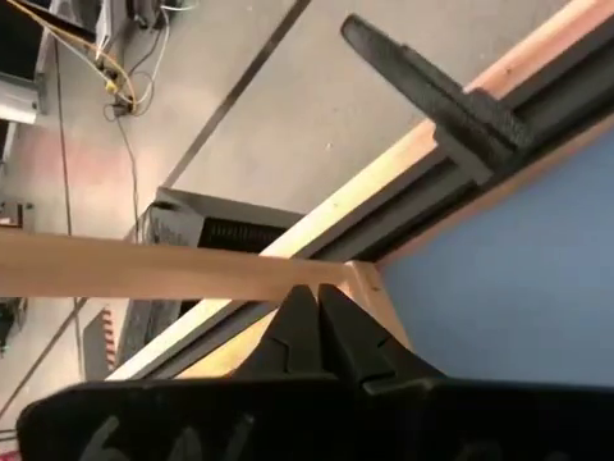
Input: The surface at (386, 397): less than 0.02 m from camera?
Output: no
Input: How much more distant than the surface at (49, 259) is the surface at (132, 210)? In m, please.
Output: 2.27 m
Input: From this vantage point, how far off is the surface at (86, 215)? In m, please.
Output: 2.92 m
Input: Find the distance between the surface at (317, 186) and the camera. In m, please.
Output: 1.38 m
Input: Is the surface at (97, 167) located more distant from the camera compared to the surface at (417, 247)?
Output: yes
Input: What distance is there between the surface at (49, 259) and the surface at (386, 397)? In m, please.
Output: 0.09 m
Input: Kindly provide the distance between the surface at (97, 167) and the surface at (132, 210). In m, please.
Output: 0.74 m
